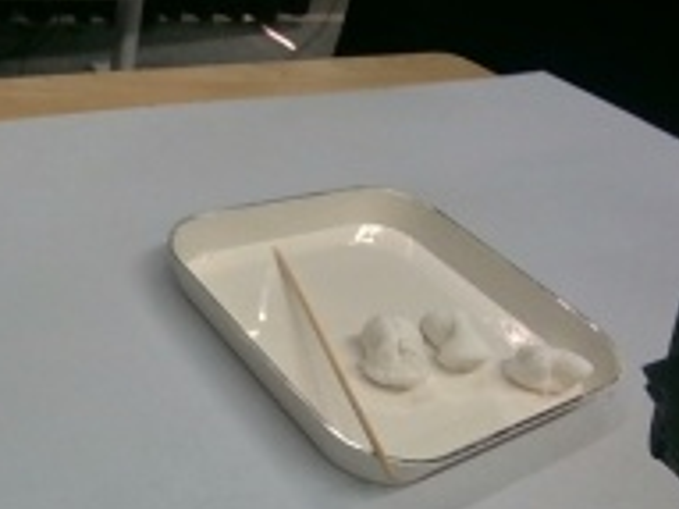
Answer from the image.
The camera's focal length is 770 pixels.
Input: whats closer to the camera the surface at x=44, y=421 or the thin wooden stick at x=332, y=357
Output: The surface at x=44, y=421.
